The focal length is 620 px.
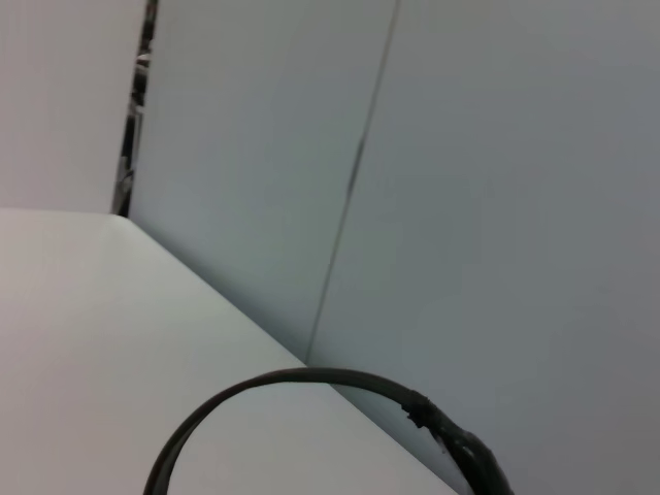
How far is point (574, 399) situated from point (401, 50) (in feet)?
0.927

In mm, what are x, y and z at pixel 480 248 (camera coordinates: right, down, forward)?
(100, -1, 435)

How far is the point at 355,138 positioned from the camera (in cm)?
52.5

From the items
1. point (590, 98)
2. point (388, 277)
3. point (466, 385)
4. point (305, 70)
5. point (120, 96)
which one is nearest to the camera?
point (590, 98)

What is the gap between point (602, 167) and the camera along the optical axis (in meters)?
0.372

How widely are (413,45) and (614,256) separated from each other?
0.720ft

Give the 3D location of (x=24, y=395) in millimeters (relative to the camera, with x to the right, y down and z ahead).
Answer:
(-200, 94, 403)

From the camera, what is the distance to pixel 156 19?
0.777 m

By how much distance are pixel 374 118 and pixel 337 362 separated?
0.211 metres

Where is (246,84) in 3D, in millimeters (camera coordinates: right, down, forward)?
(-92, -168, 638)

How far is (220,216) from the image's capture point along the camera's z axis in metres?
0.680

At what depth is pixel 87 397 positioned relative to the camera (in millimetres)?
420

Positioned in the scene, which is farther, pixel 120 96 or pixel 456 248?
pixel 120 96

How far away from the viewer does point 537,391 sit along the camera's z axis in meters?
0.405

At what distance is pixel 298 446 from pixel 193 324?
0.186 meters

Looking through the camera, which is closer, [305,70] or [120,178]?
[305,70]

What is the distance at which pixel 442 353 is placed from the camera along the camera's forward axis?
461mm

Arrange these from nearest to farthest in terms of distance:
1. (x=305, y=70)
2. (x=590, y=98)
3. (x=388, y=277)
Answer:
(x=590, y=98) → (x=388, y=277) → (x=305, y=70)

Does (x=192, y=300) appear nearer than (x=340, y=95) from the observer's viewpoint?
No

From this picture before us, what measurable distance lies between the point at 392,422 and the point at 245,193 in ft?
0.922

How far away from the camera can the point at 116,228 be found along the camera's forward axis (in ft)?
2.543

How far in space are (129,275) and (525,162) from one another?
415mm

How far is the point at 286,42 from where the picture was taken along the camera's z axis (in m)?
0.589
